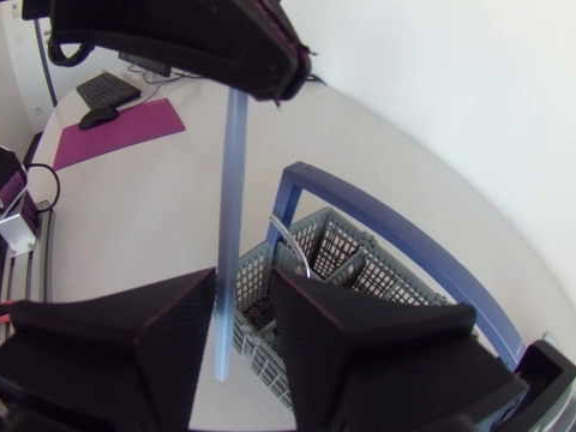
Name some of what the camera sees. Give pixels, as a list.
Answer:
- blue shaft (232, 180)

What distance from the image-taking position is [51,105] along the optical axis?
5.721 ft

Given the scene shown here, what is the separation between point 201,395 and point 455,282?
26.6 centimetres

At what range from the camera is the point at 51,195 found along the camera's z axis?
40.1cm

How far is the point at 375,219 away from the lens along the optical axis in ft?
0.471

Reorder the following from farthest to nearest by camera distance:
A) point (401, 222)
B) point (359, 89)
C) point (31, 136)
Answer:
point (31, 136) > point (359, 89) > point (401, 222)

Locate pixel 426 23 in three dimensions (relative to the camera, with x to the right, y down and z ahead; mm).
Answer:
(385, -482, 510)

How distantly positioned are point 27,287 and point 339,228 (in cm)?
42.0

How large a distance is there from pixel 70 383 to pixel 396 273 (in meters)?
0.272

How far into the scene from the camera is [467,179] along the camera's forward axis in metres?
0.600

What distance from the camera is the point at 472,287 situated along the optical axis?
120 millimetres

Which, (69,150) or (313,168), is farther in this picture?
(69,150)

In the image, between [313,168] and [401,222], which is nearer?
[401,222]

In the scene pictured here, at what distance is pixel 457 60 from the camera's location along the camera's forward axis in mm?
494

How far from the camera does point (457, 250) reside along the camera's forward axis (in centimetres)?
43.2

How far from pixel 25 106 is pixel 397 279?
3196 millimetres

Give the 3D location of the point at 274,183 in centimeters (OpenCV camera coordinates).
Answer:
(-2.5, -6.0, 49.7)

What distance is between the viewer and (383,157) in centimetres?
60.9
